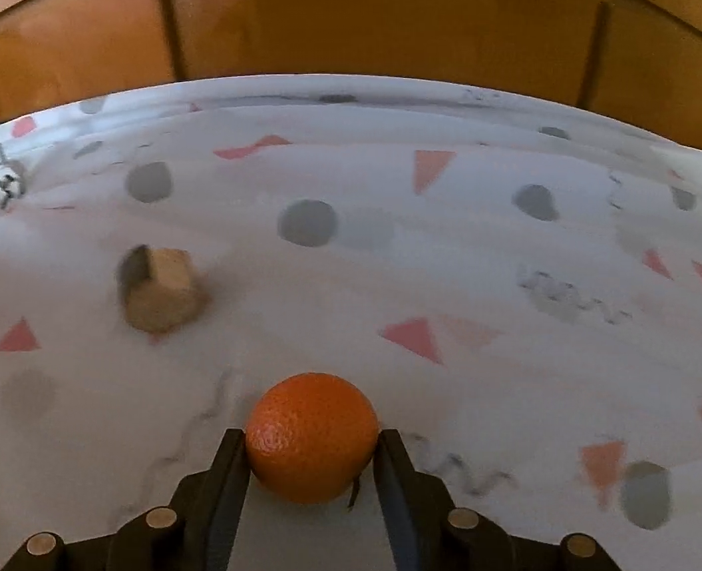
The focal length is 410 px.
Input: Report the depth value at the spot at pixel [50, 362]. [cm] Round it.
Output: ~14 centimeters.
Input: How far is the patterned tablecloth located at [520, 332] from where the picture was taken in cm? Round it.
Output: ~17 centimeters.
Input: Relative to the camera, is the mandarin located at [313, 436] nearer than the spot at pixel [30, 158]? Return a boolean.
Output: True
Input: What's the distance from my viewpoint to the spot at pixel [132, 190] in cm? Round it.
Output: ~22 centimeters.
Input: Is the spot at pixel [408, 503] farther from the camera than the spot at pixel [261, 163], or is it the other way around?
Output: The spot at pixel [261, 163].
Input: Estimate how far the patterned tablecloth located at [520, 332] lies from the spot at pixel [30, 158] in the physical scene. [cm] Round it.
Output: ~42 centimeters.
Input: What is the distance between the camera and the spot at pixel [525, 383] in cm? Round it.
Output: ~15 centimeters.
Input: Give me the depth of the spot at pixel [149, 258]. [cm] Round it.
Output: ~15 centimeters.
